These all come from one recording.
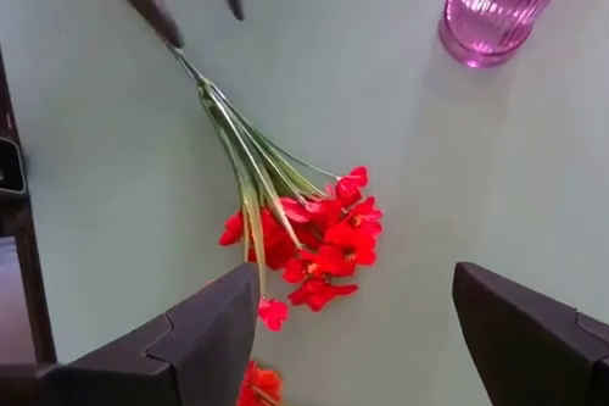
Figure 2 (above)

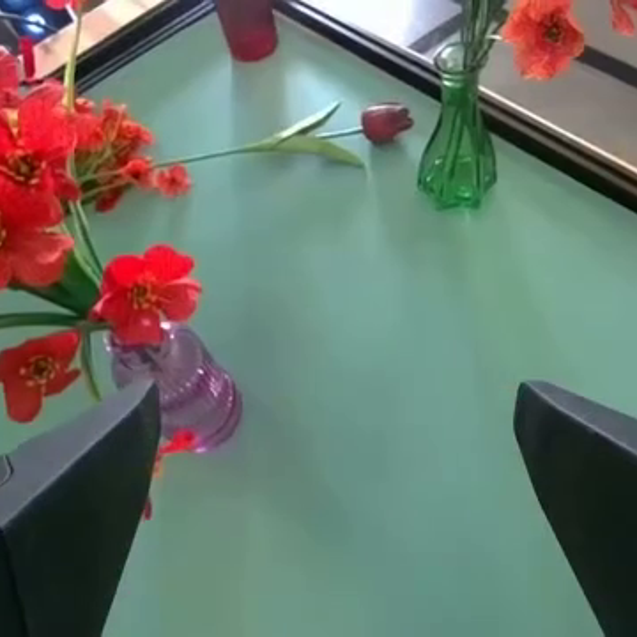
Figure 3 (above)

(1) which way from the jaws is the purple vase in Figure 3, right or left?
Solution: Left
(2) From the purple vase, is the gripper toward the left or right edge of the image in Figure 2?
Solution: Left
